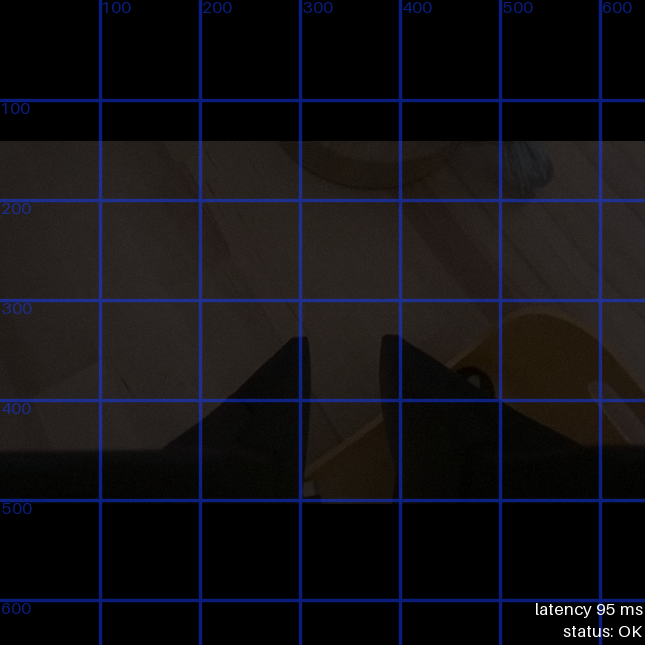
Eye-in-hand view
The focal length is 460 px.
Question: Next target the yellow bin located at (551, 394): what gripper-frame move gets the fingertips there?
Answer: 4.6 inches right; 3.3 inches down; 4.0 inches forward.

